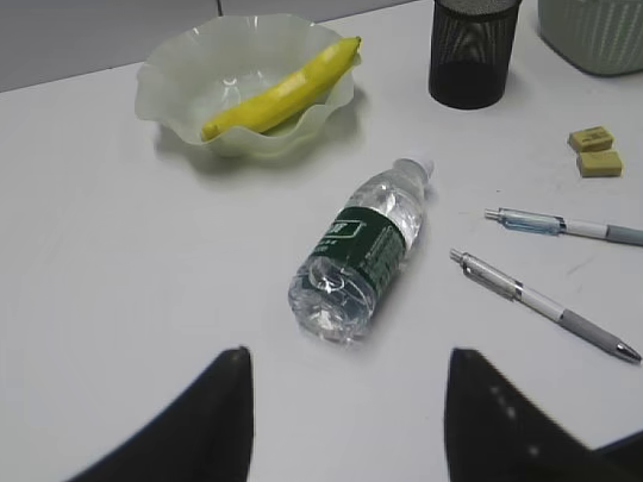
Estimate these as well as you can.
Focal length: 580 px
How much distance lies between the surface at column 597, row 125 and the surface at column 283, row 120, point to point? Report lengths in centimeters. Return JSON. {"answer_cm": 29.4}
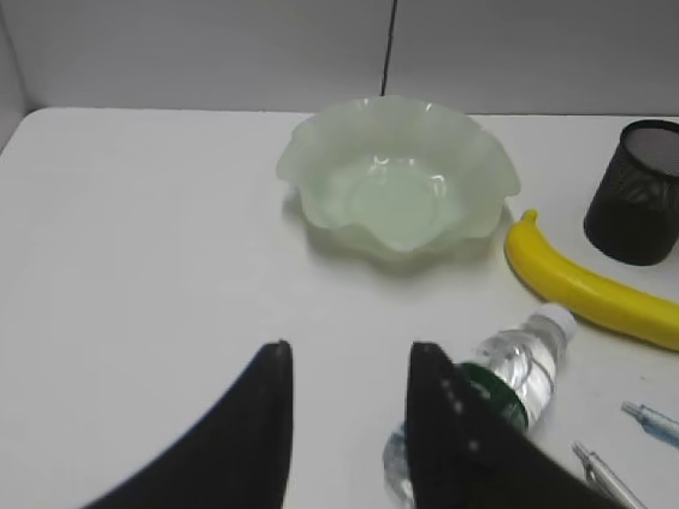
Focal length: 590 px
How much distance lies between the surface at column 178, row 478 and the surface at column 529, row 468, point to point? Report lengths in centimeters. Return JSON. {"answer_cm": 4.3}
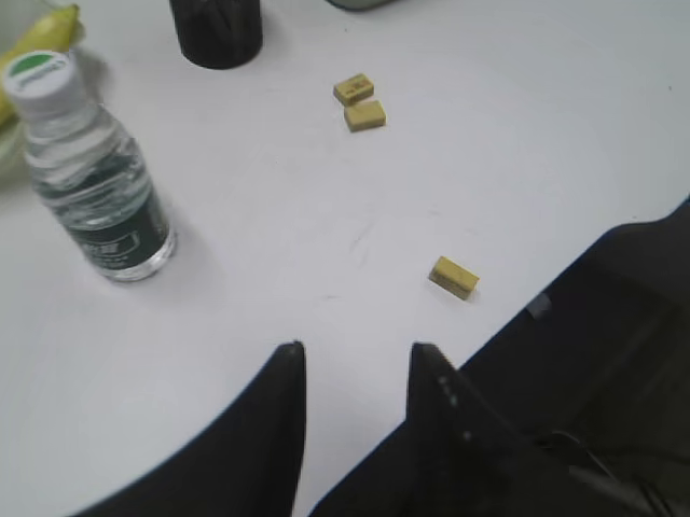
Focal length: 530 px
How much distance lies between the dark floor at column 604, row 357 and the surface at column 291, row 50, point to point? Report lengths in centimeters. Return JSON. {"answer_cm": 89.9}
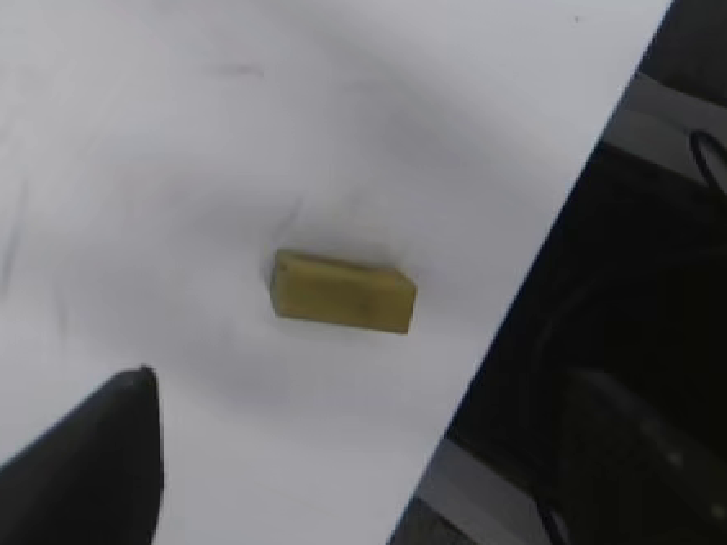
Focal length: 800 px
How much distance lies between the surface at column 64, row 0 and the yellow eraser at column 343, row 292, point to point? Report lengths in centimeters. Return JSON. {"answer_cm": 9.1}
